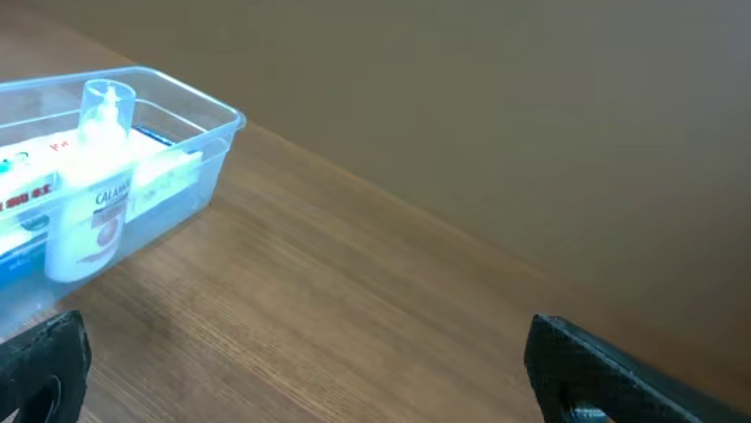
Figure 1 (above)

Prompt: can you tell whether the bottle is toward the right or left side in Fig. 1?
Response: left

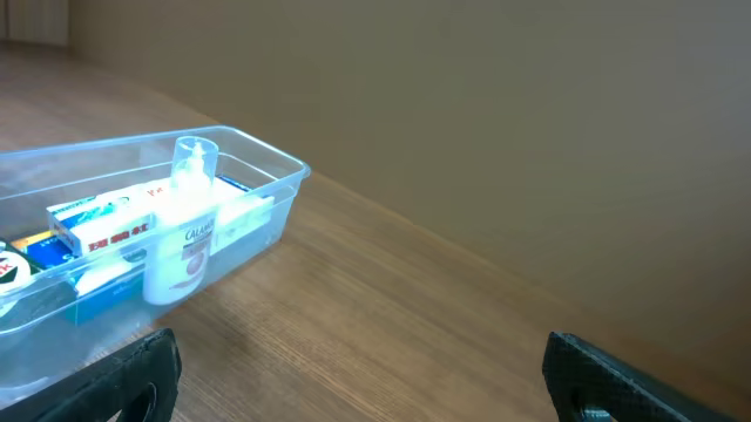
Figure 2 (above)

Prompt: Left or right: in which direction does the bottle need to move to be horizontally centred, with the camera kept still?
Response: right

